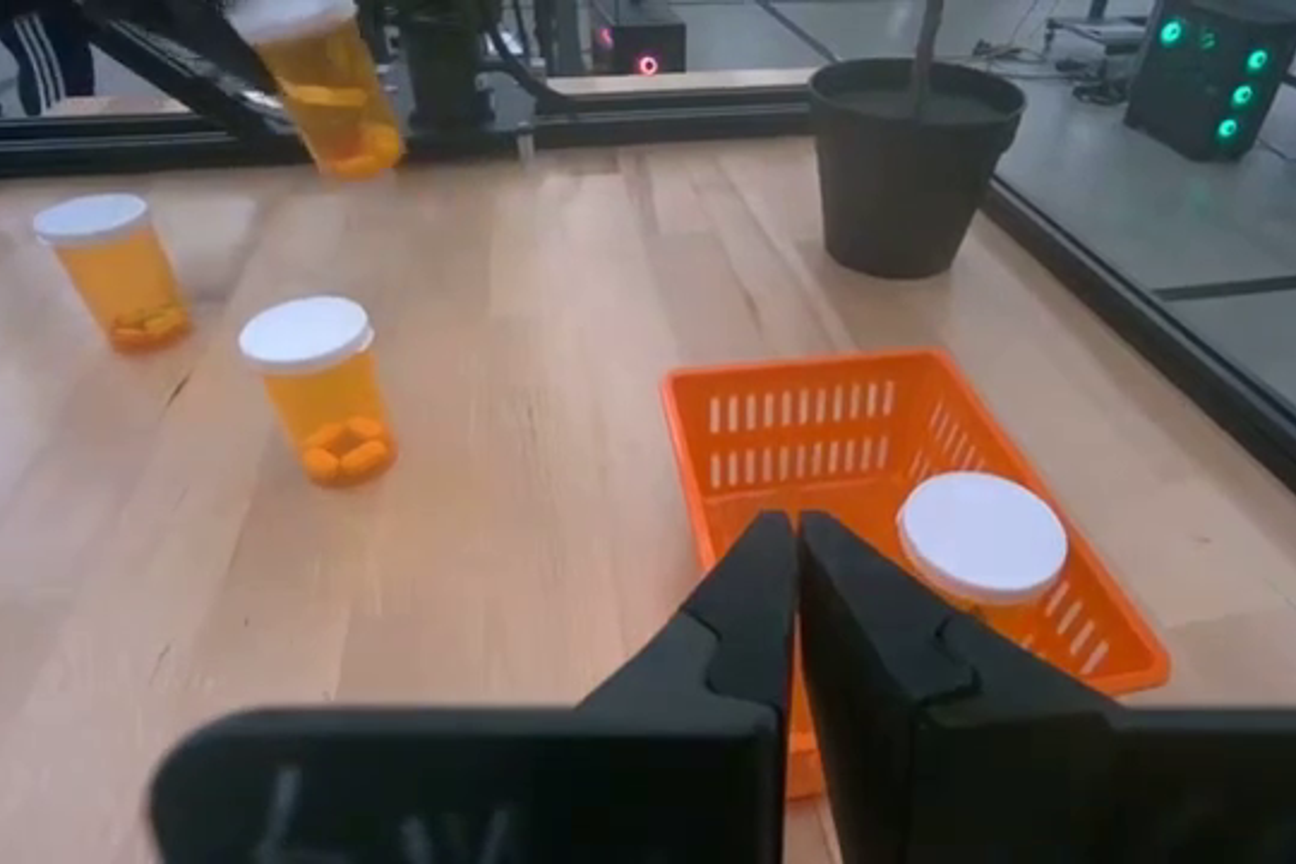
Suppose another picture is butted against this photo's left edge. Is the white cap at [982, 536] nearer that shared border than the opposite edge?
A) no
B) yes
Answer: A
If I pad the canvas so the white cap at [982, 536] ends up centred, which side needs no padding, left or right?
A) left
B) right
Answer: A
